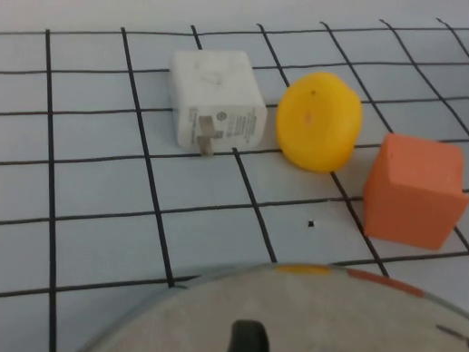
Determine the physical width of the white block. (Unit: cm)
For the white block, the width is 4.8 cm.
